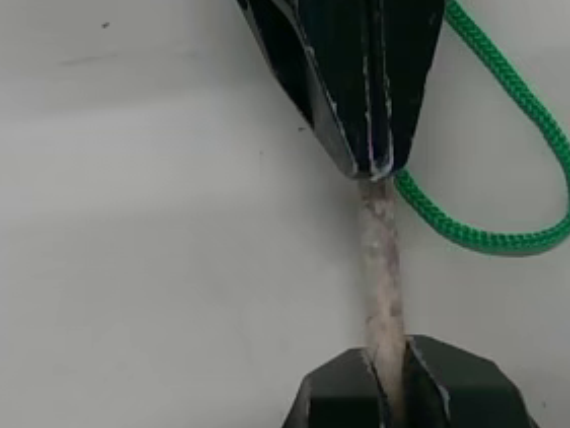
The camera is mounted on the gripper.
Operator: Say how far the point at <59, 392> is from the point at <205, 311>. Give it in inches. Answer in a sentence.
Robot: The point at <205, 311> lies at a distance from the point at <59, 392> of about 0.9 inches.
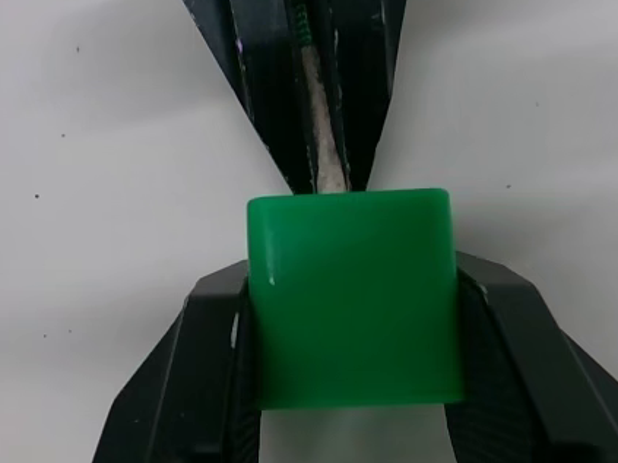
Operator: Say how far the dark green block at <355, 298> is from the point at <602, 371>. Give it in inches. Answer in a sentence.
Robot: The point at <602, 371> lies at a distance from the dark green block at <355, 298> of about 1.2 inches.
